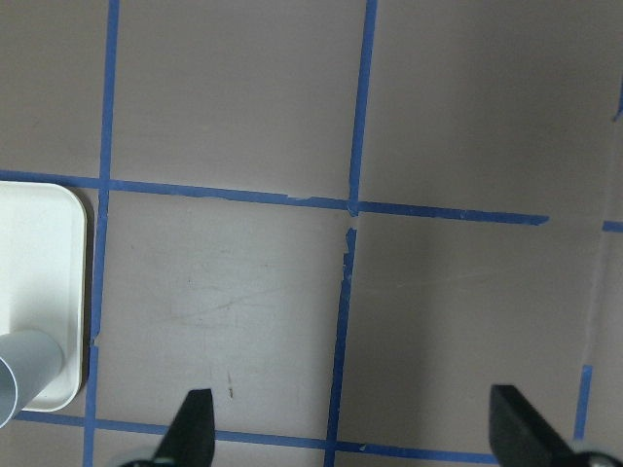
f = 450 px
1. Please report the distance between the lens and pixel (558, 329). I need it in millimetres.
Roughly 438 millimetres.
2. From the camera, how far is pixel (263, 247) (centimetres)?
43.7 centimetres, roughly.
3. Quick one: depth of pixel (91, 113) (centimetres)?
It's about 43.1 centimetres away.
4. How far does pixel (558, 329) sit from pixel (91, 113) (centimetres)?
About 49.6 centimetres.
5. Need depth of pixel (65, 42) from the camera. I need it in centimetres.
Maybe 42.6 centimetres.
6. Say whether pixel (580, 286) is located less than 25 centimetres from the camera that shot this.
No.
